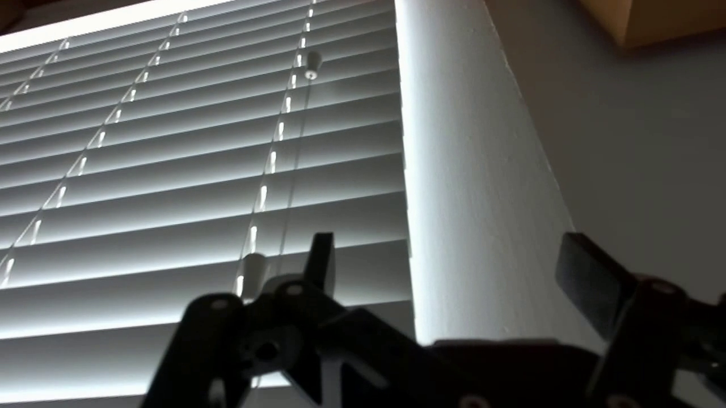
Tell me how far into the scene the spot at pixel column 59, row 191 sits, measured from the camera. -> ~42.4 cm.
Tell me how far into the scene the spot at pixel column 6, row 208 sits, measured from the camera. -> ~42.5 cm.
Tell me how far into the scene the spot at pixel column 620, row 226 sits, measured from the camera. -> ~33.4 cm.
